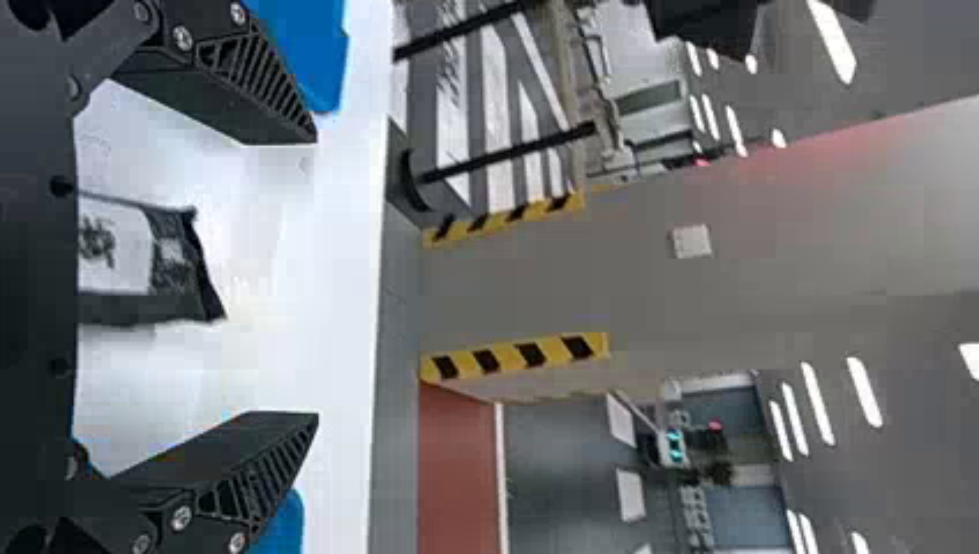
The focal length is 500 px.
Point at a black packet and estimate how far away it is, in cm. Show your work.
Position in the image: (144, 282)
Endpoints: (152, 206), (152, 324)
Size in the image = 324 - 206 = 118 px
Physical size ~ 7.6 cm
Depth = focal length * physical size / size in the image = 500 * 7.6 / 118 = 32.2 cm
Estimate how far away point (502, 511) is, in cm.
270.0
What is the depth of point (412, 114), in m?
2.58
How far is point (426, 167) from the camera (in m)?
2.60
